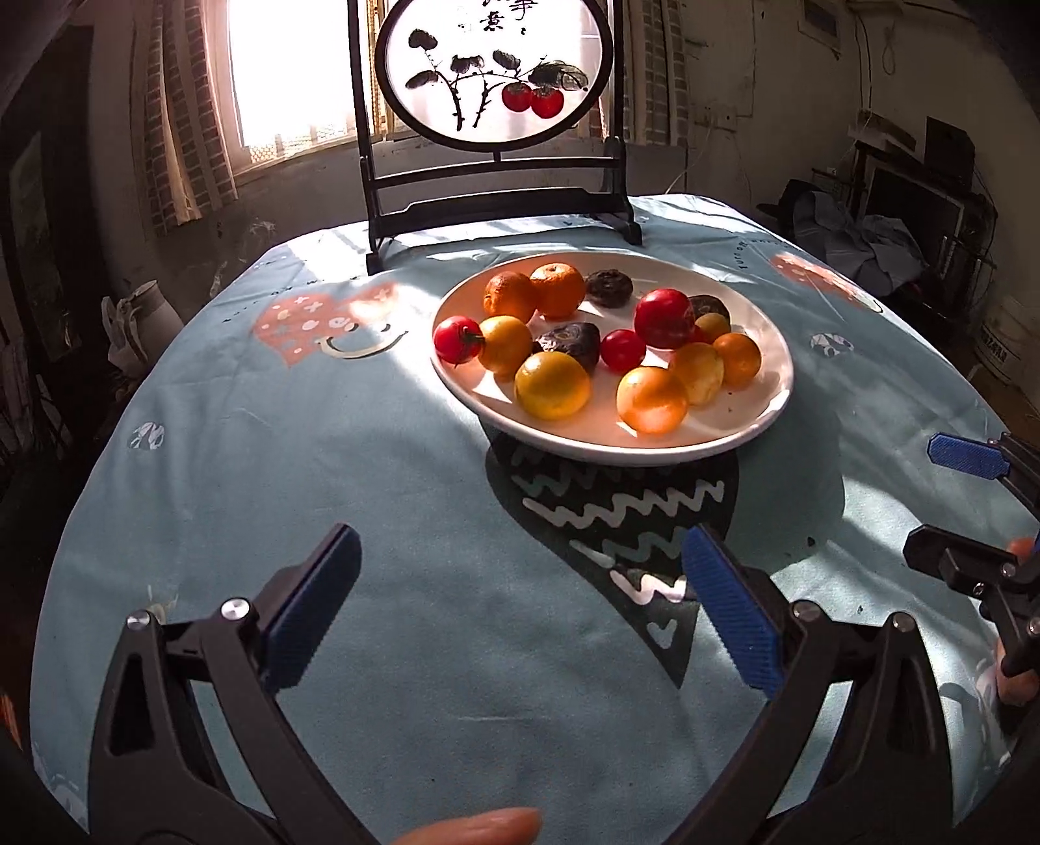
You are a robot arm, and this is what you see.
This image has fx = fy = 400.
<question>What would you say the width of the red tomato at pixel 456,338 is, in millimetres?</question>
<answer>about 28 millimeters</answer>
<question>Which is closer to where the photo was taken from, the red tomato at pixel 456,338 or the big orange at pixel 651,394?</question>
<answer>the big orange</answer>
